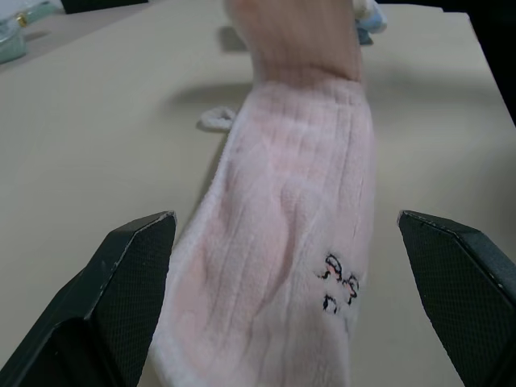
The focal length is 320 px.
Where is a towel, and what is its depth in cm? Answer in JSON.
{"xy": [266, 280], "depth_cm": 14.1}
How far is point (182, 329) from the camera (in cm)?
13.0
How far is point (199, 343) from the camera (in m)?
0.13
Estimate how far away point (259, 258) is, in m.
0.15
